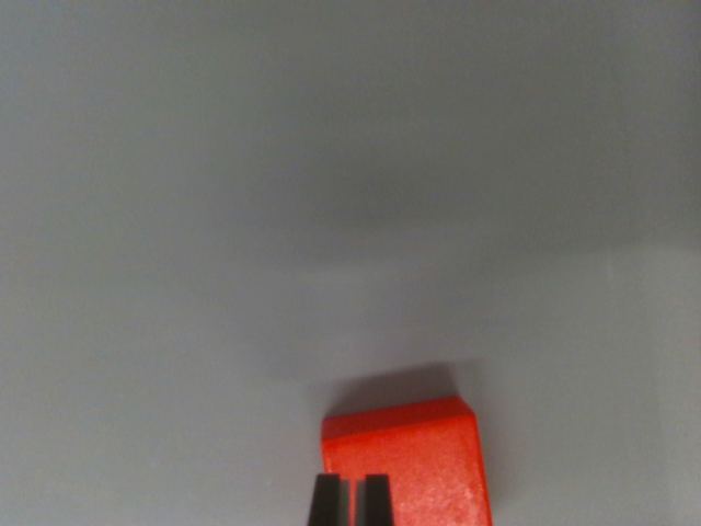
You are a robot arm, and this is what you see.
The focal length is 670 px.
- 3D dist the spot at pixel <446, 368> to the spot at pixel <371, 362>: 2.3 cm.
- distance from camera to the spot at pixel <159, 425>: 20.4 cm.
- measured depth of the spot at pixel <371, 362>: 20.7 cm.
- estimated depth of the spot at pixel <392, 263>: 20.5 cm.
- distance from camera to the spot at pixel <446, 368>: 20.9 cm.
